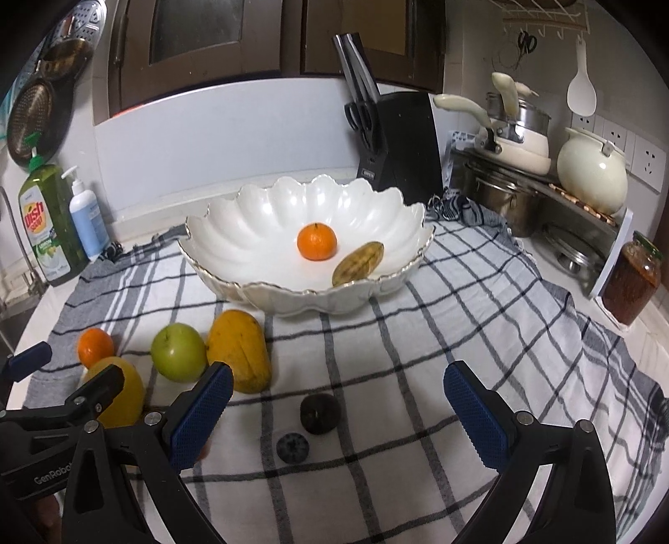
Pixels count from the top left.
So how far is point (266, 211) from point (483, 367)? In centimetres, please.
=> Estimated: 34.7 cm.
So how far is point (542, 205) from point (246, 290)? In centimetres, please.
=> Estimated: 55.4 cm.
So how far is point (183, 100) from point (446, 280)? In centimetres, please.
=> Estimated: 50.4 cm.
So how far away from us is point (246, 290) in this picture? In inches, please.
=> Close to 7.0 in.
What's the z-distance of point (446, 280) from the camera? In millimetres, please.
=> It's about 301 mm away.
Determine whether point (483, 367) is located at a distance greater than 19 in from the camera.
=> nope
